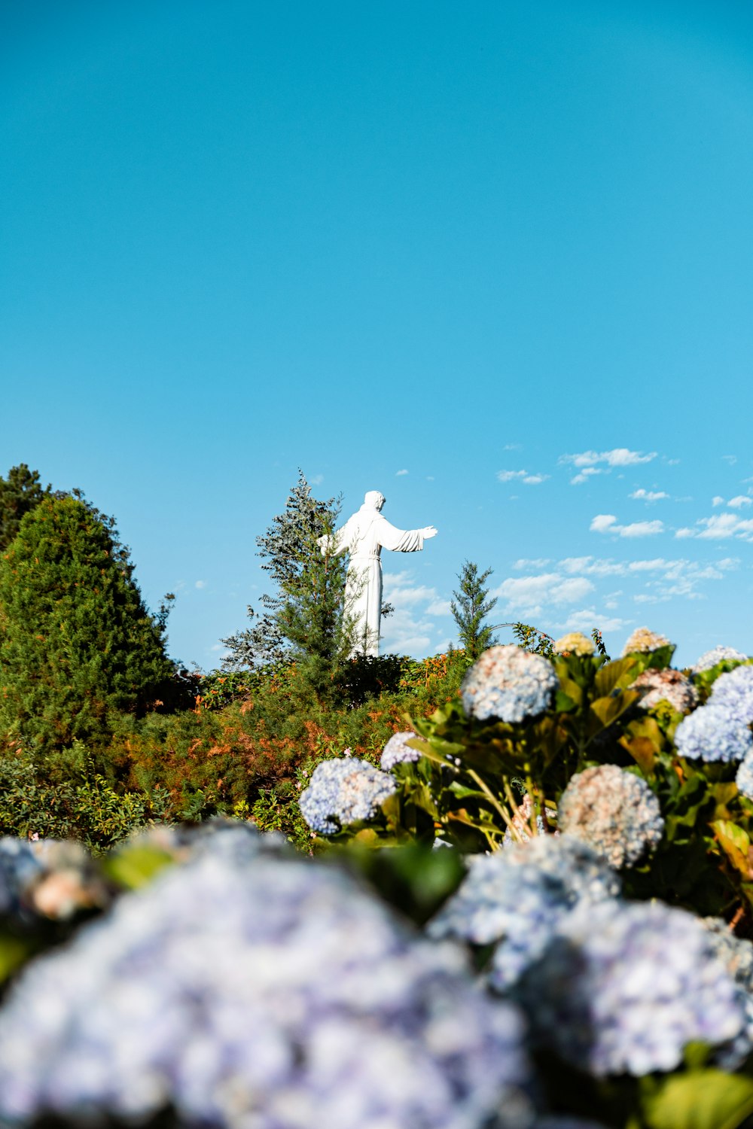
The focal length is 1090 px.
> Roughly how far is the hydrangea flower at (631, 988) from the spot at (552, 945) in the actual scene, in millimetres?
66 millimeters
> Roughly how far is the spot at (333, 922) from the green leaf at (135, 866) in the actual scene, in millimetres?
238 millimeters
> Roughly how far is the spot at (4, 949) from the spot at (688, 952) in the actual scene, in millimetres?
524 millimeters
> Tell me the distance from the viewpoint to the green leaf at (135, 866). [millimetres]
845 millimeters
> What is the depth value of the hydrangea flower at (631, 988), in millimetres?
832 millimeters
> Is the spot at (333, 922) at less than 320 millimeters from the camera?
No
